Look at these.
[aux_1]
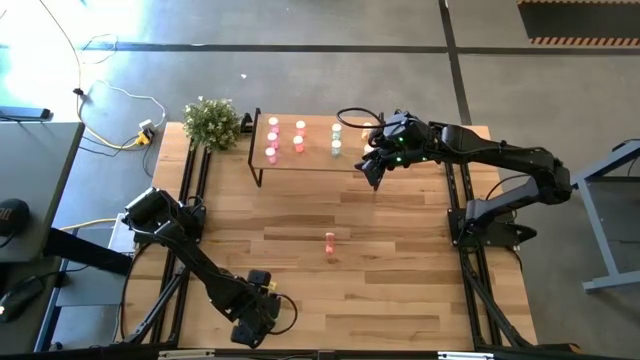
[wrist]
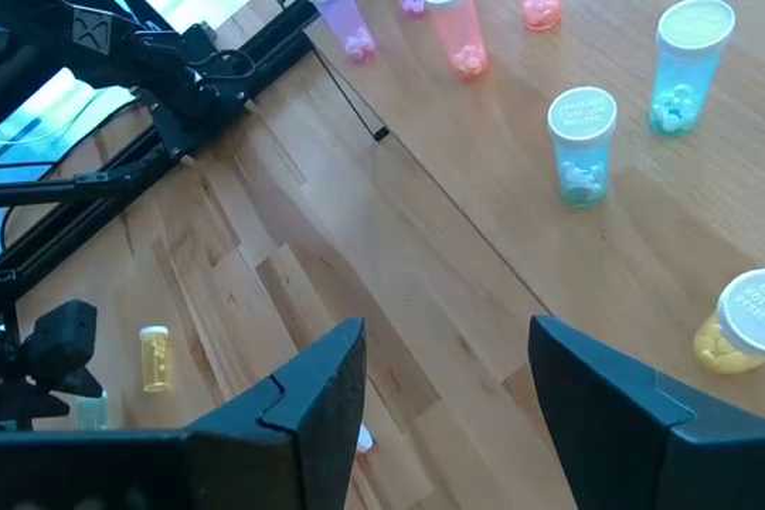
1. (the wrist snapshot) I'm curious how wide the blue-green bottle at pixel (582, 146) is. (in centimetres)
Roughly 2.2 centimeters.
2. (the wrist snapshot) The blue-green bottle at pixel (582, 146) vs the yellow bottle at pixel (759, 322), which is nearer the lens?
The yellow bottle.
